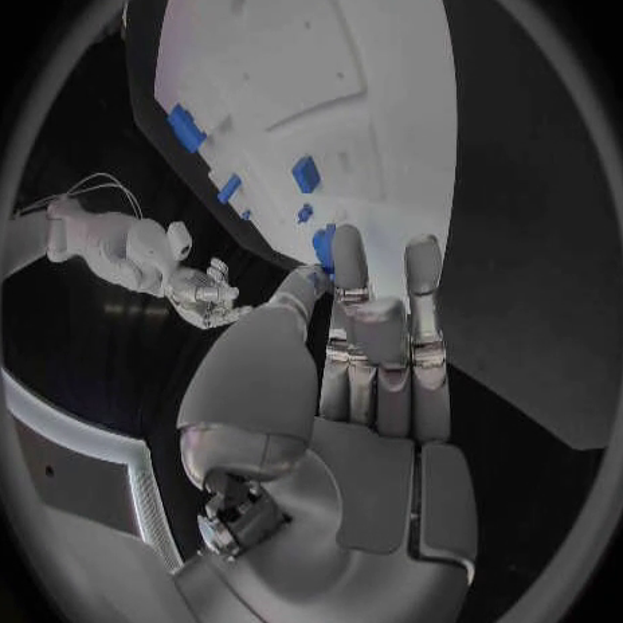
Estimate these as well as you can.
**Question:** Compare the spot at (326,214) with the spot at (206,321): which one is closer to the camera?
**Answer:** spot at (326,214)

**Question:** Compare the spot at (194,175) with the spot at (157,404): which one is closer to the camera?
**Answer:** spot at (194,175)

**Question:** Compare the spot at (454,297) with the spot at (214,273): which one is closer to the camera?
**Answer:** spot at (454,297)

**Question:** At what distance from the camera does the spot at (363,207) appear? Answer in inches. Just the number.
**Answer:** 6.1

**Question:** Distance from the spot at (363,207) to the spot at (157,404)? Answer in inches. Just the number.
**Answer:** 56.4

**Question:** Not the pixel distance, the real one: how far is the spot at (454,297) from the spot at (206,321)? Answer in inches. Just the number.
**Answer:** 15.6

